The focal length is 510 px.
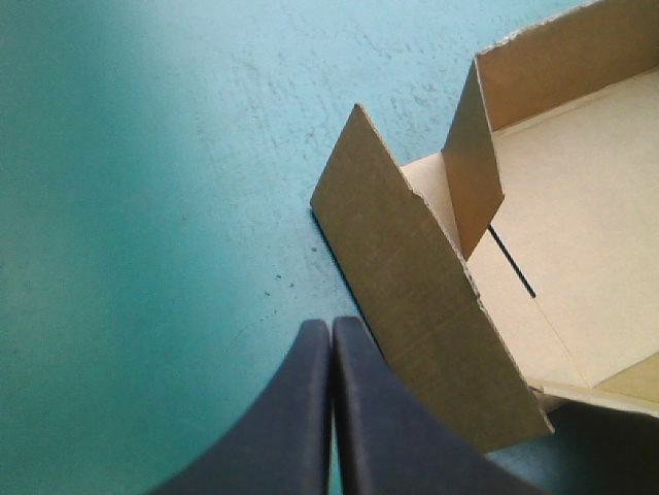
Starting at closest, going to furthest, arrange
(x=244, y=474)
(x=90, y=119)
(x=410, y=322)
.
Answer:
(x=244, y=474)
(x=410, y=322)
(x=90, y=119)

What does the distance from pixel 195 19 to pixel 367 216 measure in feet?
0.863

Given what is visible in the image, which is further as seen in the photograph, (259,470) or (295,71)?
(295,71)

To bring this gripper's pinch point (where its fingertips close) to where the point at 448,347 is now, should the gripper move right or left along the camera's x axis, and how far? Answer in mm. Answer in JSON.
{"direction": "right", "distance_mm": 56}

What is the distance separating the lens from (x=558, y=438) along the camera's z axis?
11.18 inches

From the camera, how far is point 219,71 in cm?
40.6

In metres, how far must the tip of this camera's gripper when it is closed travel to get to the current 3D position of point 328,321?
0.196

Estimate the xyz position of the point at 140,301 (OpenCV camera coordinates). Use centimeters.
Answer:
(-11.5, 5.0, 32.0)

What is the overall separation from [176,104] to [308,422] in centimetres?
35.5

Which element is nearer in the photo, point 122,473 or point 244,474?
point 244,474

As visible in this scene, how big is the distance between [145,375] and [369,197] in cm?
16.7

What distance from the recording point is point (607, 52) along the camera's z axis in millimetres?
340

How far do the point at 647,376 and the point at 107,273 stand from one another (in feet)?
1.068

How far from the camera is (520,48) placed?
0.294 metres

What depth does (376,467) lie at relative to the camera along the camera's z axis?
0.205 feet

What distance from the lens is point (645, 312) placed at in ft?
1.034

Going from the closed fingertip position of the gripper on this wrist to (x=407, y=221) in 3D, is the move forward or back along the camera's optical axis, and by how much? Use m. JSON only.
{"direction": "forward", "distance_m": 0.125}

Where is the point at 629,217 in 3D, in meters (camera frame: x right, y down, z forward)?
(0.204, -0.003, 0.345)

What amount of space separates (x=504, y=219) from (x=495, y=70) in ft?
0.325

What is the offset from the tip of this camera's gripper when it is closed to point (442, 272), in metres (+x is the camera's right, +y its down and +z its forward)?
(0.051, -0.009, 0.110)

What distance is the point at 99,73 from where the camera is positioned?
404 millimetres

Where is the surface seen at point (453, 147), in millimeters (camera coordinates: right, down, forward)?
(83, -48, 331)

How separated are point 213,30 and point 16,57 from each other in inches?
6.17

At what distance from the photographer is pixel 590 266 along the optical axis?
0.329 meters

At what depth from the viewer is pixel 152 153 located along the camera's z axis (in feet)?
1.215

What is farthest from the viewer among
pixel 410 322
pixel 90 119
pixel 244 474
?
pixel 90 119
